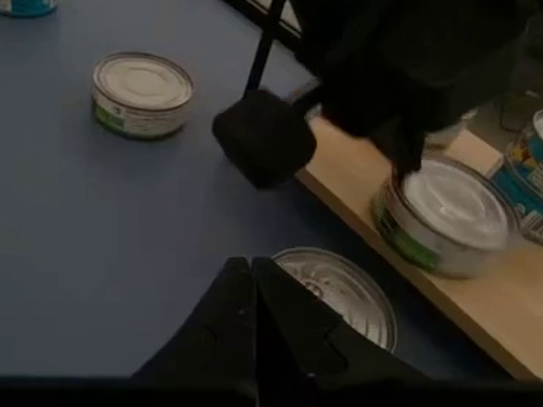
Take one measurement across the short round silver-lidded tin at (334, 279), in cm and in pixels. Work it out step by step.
True span ≈ 7.5 cm
Edge pixels: (297, 248), (397, 332)
Span in pixels = √((397 − 297)² + (332 − 248)²) = 131 px
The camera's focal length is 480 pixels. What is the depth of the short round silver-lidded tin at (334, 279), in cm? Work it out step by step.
Distance from the camera = focal length × true span ÷ span in pixels = 480 × 7.5 ÷ 131 = 27.5 cm
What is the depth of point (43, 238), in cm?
30.3
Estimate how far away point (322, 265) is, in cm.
29.7
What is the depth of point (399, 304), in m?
0.329
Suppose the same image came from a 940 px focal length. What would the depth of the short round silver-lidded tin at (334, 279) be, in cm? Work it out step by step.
Distance from the camera = focal length × true span ÷ span in pixels = 940 × 7.5 ÷ 131 = 53.8 cm
